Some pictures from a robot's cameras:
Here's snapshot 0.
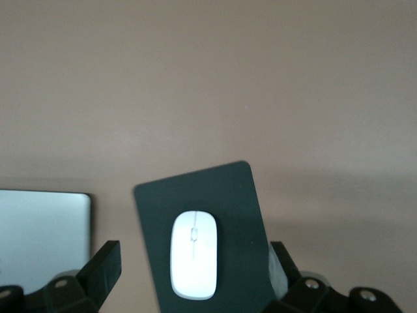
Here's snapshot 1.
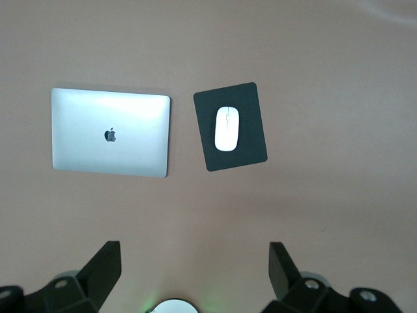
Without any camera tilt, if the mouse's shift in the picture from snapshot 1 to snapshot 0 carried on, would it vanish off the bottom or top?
bottom
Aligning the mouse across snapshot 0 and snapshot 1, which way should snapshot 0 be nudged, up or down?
up
